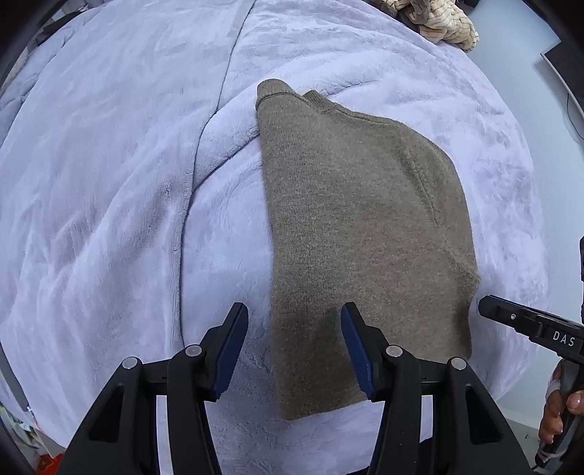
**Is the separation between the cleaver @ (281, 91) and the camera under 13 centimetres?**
The camera can't see the cleaver from here.

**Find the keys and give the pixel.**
I'd need a view that shows the keys, and this one doesn't.

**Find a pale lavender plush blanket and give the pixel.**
(109, 182)

